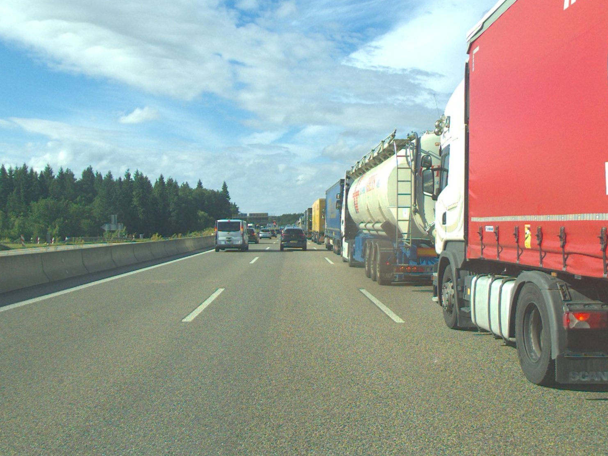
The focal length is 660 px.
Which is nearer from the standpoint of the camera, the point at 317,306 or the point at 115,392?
the point at 115,392

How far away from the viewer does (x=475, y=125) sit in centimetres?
877

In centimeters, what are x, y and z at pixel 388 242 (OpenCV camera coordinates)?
(231, 38, 1809)

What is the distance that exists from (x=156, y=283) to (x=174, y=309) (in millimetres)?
6055

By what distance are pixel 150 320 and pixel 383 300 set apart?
5264mm

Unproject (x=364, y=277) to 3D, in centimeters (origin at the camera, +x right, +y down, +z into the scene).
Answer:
(189, 147, 2079)

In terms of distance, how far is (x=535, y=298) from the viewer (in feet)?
22.0

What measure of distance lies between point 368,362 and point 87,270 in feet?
52.2

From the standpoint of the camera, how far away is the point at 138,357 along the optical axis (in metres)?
7.91

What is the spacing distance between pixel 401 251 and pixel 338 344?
7921mm

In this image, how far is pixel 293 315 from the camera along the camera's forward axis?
11582 millimetres

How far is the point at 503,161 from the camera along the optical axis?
7693 millimetres

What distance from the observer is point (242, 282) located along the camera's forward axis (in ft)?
61.6

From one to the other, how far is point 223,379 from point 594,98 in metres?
4.29

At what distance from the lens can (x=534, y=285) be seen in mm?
6839

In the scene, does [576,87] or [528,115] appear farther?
[528,115]

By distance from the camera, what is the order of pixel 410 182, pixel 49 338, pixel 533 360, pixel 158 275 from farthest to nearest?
pixel 158 275
pixel 410 182
pixel 49 338
pixel 533 360

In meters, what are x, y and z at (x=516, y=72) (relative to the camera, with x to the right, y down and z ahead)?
(2.30, -1.61, 7.19)

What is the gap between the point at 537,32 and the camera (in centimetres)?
670

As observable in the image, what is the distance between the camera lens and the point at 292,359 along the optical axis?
25.3 ft

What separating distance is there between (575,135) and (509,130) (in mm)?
1778

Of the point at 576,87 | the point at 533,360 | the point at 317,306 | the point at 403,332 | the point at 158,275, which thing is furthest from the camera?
the point at 158,275

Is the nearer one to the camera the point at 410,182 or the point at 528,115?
the point at 528,115
